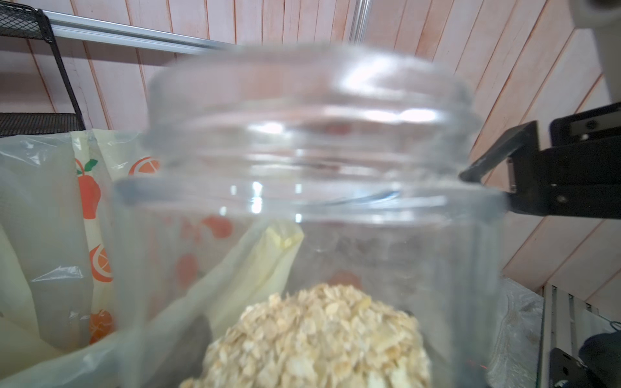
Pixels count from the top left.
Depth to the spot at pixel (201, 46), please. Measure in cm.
Close to 46.0 cm.
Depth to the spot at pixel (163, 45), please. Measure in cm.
Close to 41.3 cm.
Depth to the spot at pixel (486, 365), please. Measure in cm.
Close to 36.1 cm.
